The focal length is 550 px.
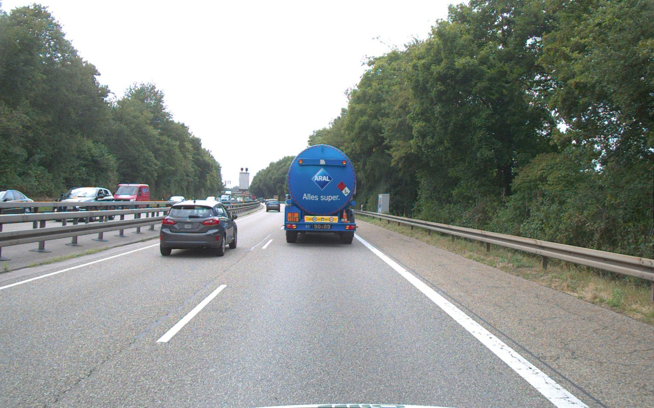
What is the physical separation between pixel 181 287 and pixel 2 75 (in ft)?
110

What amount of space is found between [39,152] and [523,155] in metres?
44.0

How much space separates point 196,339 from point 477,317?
369 centimetres

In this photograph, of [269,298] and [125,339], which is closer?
[125,339]

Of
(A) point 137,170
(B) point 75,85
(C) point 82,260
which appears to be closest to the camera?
(C) point 82,260

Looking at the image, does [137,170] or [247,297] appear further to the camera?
[137,170]

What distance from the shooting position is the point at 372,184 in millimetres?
56079

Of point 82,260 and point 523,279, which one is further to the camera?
point 82,260

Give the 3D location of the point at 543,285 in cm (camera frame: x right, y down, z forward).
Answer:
(403, 154, 1053)

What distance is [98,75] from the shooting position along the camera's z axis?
5880 centimetres

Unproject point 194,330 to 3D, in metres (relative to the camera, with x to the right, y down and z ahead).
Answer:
(-1.61, 1.45, 6.43)

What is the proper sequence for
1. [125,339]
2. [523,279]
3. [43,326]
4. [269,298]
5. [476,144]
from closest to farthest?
[125,339], [43,326], [269,298], [523,279], [476,144]

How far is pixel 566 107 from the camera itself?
16340 millimetres

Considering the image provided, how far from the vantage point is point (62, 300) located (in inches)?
323

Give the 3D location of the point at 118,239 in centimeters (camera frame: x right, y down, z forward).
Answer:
(-745, 130, 1919)

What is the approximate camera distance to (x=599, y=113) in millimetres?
16880

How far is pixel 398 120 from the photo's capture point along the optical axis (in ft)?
117

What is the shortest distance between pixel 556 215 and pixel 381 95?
29389 mm

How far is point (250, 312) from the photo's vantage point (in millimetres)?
7478

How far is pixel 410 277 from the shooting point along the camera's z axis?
11.3 metres

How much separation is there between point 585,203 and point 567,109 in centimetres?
298

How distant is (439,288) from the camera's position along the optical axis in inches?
392

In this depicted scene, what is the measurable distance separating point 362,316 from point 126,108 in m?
76.1
